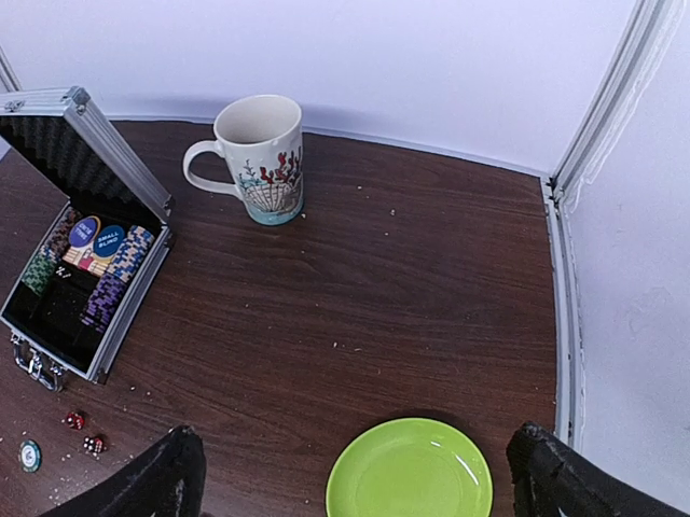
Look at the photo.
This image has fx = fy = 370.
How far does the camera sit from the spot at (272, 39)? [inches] Around 16.5 inches.
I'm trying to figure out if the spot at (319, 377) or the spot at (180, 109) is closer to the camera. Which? The spot at (319, 377).
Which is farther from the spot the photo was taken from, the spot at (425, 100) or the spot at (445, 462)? The spot at (425, 100).
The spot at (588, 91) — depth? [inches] Around 14.3 inches.
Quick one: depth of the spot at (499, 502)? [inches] Around 10.9 inches.
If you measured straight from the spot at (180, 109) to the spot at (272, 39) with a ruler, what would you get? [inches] Around 9.3 inches.
